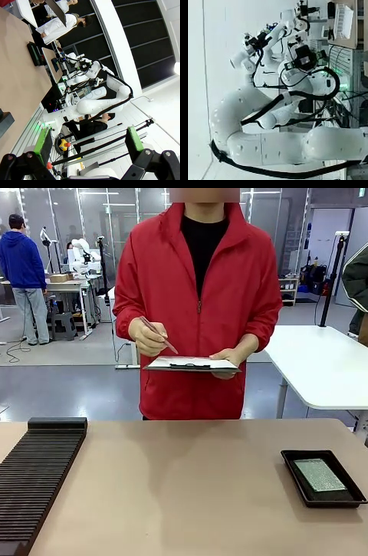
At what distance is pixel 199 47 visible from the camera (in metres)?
5.406

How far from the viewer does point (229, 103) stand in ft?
3.685

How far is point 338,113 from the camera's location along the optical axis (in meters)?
2.362

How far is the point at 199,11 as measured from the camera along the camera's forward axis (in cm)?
524.9

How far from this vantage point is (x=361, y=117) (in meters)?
2.184

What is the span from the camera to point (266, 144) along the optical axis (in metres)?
1.017

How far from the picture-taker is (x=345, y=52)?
229.3 centimetres

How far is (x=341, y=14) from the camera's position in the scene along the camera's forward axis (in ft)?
7.448

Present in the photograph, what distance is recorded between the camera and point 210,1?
521.3 centimetres
